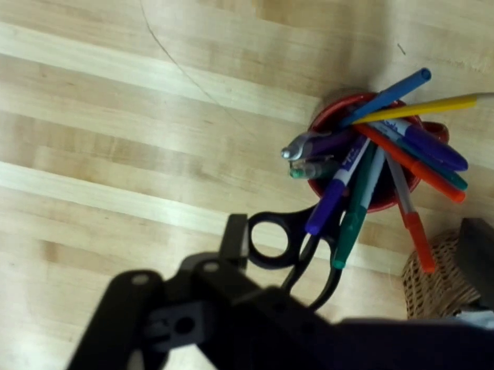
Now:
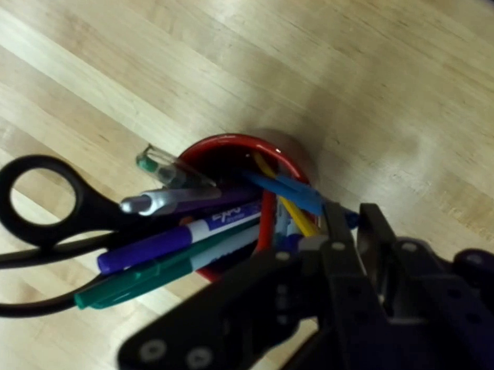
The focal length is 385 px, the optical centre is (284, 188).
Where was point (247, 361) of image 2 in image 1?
on the gripper
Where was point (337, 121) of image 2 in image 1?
[399, 36]
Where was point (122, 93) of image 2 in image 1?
[213, 77]
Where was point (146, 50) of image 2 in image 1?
[224, 34]
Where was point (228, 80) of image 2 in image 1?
[299, 35]
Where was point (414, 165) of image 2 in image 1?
[470, 48]
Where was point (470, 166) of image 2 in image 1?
out of view
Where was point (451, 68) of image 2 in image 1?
out of view
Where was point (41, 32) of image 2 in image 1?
[130, 51]
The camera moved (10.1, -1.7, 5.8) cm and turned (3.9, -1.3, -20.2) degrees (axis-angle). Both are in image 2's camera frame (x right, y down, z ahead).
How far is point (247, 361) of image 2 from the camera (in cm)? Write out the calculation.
Same point in image 1: it moves with the camera, so can't triangulate
Depth by eye ≈ 10.2 cm
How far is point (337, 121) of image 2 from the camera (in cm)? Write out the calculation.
Same point in image 1: (399, 36)
Lens distortion: small
Corrected for the turn = (399, 36) rotated by (-3.9, 1.3, 20.2) degrees = (446, 113)
Shift in x = 446 − 337 = 109 px
Pixels from centre = 446 − 284 = 162 px
Depth = (focal length × move right − pixels from centre × move ahead) ÷ shift = (385 × 10.1 − 162 × 5.8) ÷ 109 = (3888.5 − 939.6) ÷ 109 = 2948.9 ÷ 109 = 27.1 cm
